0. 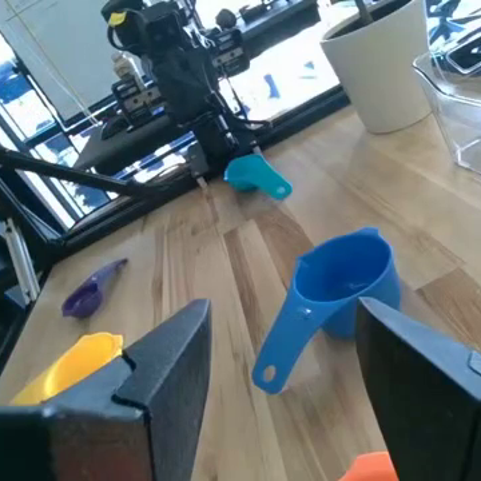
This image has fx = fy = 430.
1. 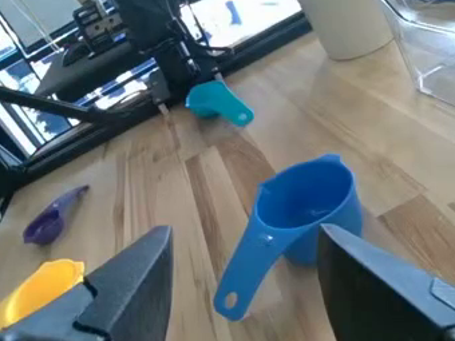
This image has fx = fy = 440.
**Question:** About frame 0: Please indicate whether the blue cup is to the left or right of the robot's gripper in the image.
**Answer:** right

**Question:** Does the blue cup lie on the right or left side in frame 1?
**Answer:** right

